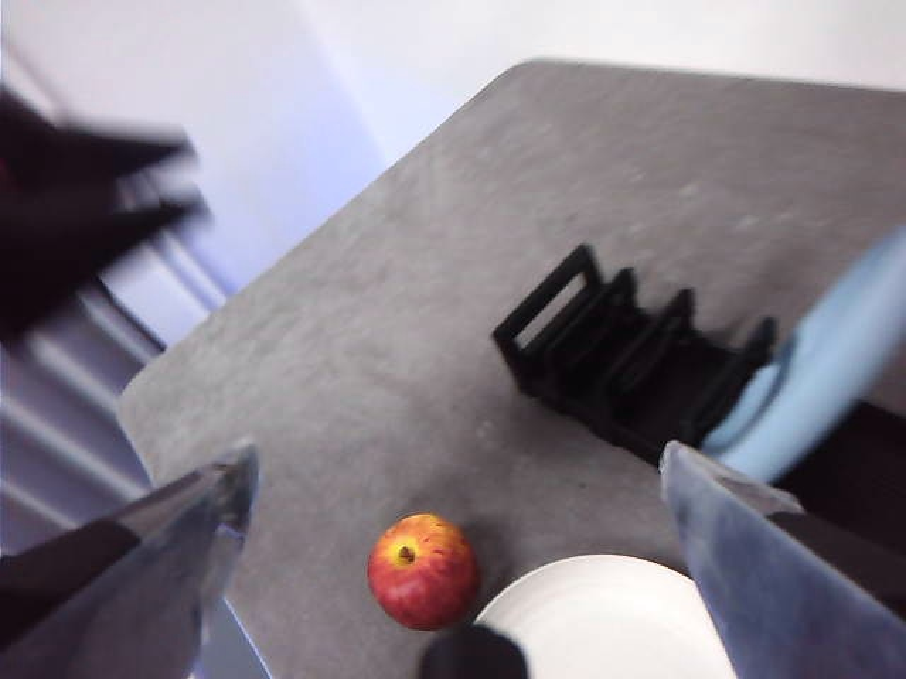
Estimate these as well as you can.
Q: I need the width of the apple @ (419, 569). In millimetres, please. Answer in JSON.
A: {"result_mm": 77}
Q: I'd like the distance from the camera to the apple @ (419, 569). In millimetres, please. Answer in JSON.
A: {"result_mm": 416}
